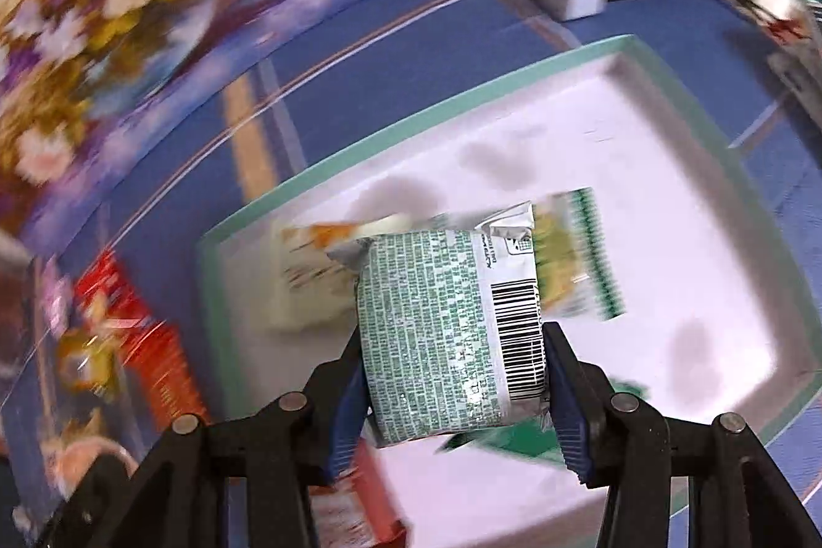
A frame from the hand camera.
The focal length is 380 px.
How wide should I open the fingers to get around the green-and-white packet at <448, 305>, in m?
From the image, the width of the green-and-white packet at <448, 305> is estimated at 0.049 m.
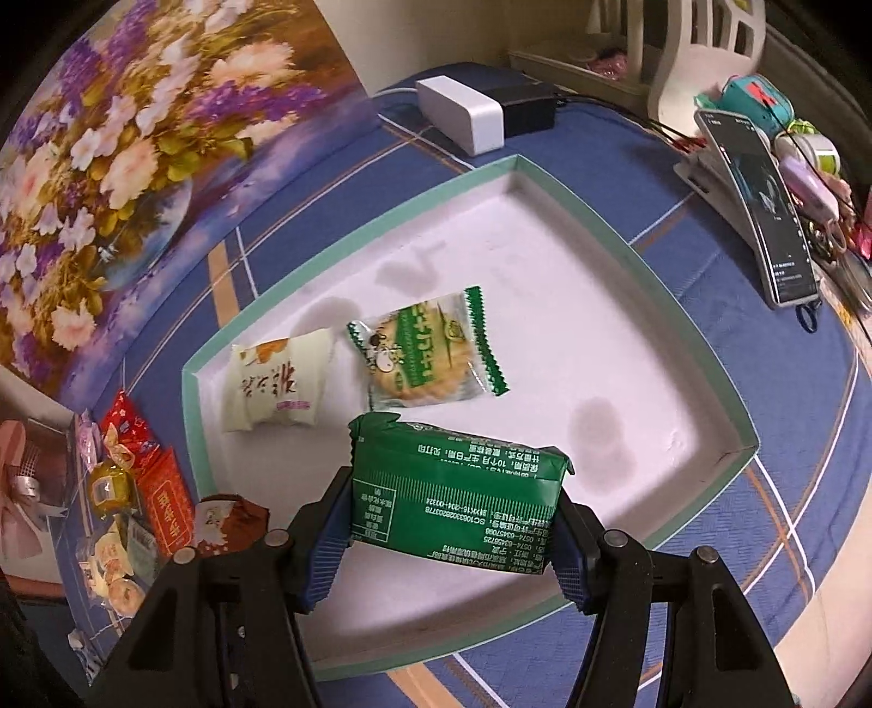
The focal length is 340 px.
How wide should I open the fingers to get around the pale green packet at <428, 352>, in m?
From the image, the width of the pale green packet at <428, 352> is estimated at 0.061 m.
